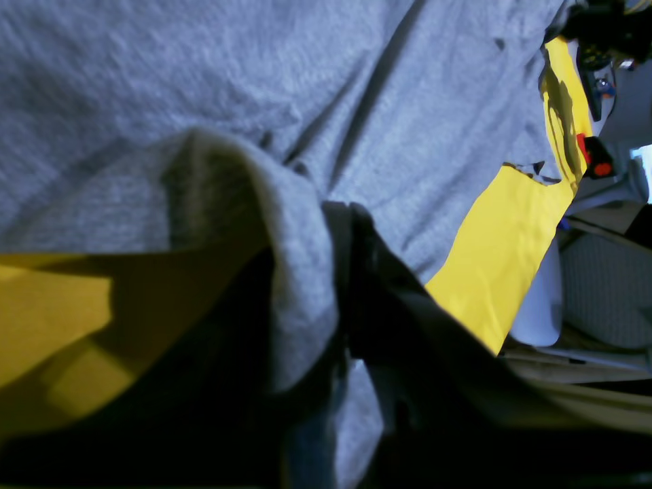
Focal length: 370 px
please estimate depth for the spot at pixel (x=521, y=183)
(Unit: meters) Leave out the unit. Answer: 0.398
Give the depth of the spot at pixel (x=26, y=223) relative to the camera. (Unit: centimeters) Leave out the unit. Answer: 10.3
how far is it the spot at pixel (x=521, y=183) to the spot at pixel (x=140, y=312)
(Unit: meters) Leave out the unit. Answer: 0.397
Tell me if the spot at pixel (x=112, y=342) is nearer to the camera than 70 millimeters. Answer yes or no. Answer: No.
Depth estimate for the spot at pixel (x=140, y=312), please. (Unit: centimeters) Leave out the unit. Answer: 12.3
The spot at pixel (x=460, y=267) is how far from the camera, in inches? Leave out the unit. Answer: 11.1
